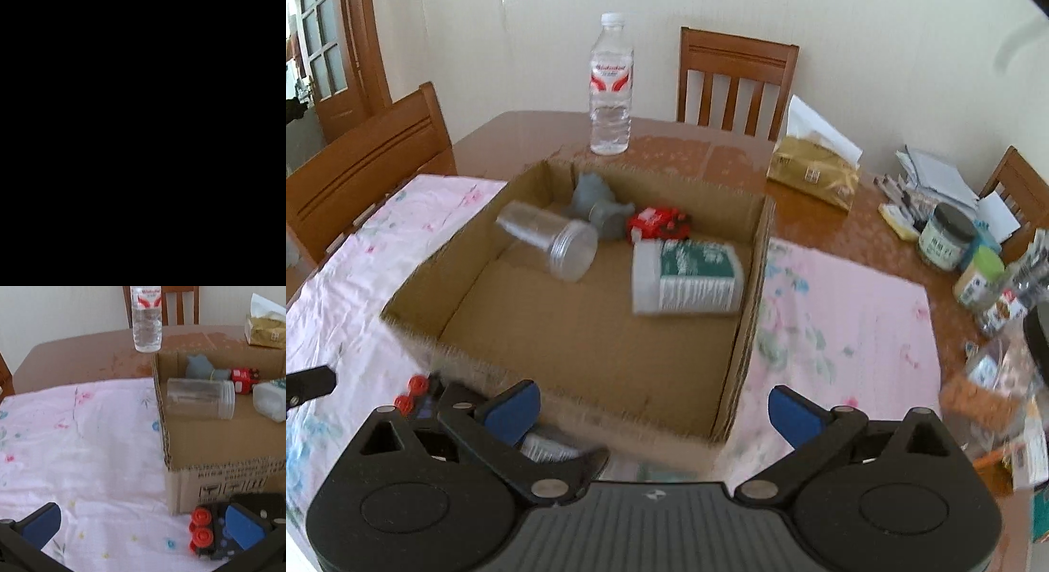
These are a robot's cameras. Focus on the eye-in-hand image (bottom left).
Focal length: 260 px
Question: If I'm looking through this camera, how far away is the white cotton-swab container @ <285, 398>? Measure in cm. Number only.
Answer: 29.7

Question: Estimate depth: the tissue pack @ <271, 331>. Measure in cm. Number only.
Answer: 52.6

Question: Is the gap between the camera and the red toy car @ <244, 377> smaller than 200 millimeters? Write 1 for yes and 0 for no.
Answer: 0

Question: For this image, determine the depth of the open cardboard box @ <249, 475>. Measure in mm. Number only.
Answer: 214

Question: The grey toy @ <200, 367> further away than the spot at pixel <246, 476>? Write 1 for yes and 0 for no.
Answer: 1

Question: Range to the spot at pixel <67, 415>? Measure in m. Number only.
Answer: 0.395

